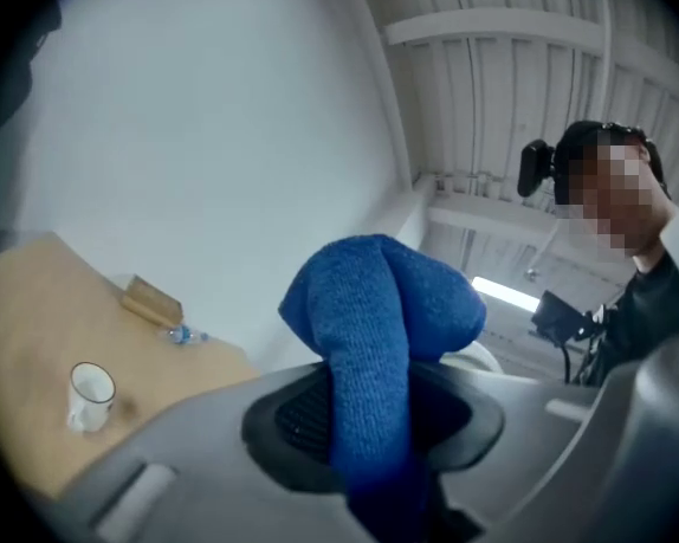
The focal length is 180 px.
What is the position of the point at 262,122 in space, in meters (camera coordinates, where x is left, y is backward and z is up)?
(0.353, -0.620, 0.642)

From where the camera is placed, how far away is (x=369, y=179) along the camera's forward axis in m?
1.229

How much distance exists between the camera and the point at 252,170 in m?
0.686

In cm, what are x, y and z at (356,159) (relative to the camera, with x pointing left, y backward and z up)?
(-10.0, -106.9, 75.2)

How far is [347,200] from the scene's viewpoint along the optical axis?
1.145m

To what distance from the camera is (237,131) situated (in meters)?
0.574

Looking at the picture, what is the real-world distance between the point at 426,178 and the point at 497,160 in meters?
0.739

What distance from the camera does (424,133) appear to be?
1369 millimetres

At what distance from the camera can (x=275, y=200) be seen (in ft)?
2.652

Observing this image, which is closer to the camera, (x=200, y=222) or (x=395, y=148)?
(x=200, y=222)

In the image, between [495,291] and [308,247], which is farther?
[495,291]

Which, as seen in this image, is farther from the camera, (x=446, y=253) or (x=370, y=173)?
(x=446, y=253)

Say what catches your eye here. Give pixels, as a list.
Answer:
- blue cloth [385, 350]

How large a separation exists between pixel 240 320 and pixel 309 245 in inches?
21.89

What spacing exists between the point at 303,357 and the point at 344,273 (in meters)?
1.124

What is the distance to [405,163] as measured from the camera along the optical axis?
1.362 metres

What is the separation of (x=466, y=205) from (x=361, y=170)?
1.229 m

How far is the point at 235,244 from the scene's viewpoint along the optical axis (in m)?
0.746
